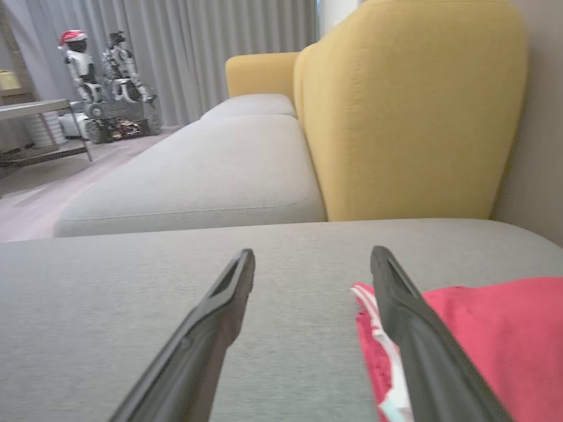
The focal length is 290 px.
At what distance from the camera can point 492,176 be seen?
47.4cm

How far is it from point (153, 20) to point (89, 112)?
3.933 ft

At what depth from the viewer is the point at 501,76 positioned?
405 millimetres

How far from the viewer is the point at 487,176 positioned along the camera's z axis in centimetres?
47.2

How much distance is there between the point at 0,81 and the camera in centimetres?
252.8

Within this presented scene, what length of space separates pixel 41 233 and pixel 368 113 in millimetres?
1475

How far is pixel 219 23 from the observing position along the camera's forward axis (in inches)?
128.25

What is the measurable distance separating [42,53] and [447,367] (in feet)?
14.720

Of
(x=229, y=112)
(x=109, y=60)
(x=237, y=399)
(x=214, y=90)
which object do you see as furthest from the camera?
(x=214, y=90)

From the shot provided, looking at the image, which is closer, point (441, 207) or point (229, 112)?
point (441, 207)

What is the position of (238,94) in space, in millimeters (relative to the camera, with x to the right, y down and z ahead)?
(-390, -1072, 2797)

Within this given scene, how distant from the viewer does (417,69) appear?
1.341 ft

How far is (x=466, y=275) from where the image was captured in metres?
0.274

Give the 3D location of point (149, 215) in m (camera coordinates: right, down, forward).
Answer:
(-0.253, 0.010, 0.583)

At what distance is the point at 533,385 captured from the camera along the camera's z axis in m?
0.139

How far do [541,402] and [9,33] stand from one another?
13.013 feet

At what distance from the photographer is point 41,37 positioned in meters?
3.304

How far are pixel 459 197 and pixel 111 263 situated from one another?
1.758ft

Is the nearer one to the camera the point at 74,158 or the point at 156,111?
the point at 74,158

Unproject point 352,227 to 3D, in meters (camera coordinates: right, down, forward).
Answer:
(0.099, 0.023, 0.394)

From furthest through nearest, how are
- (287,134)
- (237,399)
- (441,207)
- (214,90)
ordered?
(214,90) → (287,134) → (441,207) → (237,399)

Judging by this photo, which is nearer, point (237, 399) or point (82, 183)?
point (237, 399)

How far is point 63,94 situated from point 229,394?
436.1 cm
